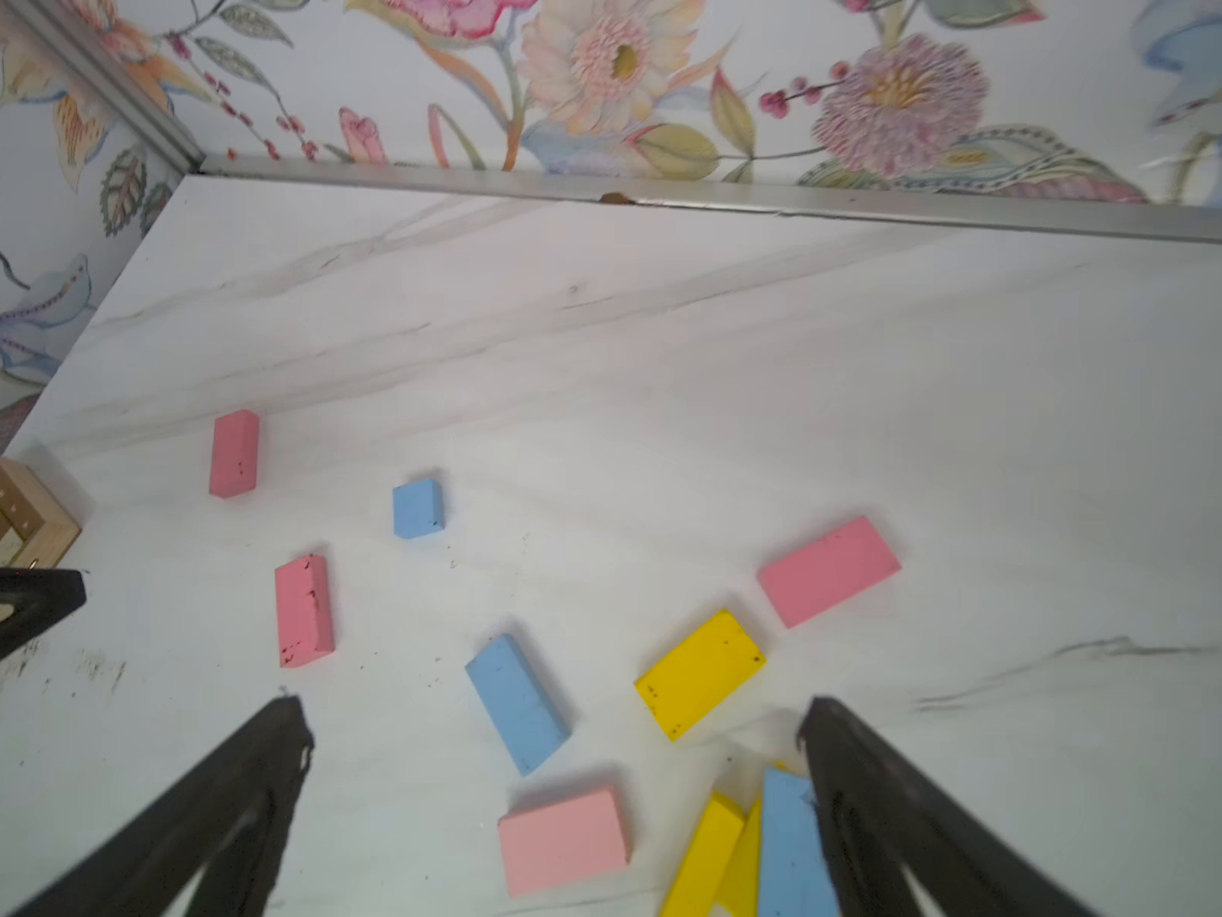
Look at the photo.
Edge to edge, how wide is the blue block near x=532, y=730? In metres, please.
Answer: 0.031 m
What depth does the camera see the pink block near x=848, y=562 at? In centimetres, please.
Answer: 25.6 cm
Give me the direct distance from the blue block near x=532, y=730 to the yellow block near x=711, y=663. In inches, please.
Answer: 3.8 in
